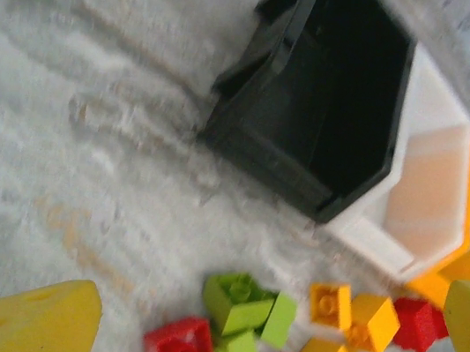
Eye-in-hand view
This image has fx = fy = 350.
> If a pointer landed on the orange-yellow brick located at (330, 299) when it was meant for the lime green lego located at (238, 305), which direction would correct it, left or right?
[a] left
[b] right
a
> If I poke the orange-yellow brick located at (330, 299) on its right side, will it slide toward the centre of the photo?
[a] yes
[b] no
a
